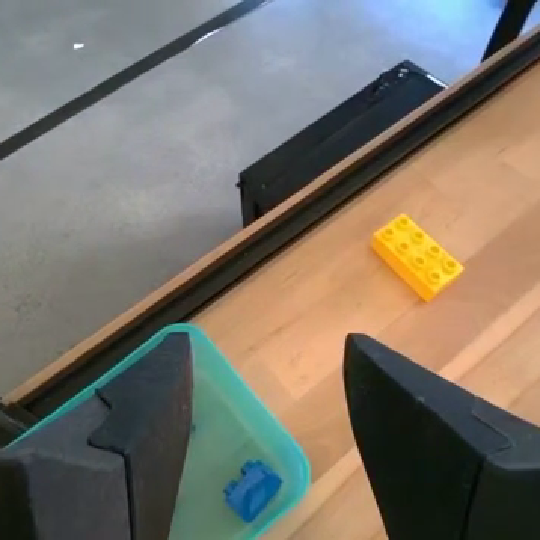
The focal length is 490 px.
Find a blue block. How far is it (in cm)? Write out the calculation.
Location: (251, 487)
Edge pixels: (234, 511), (269, 468)
Span in pixels = √((269 - 234)² + (511 - 468)²) = 55 px
Physical span ≈ 3.2 cm
Distance from the camera = focal length · physical span / span in pixels = 490 · 3.2 / 55 = 28.5 cm
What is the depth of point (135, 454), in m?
0.06
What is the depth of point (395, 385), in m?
0.08
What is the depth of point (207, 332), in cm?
37.6
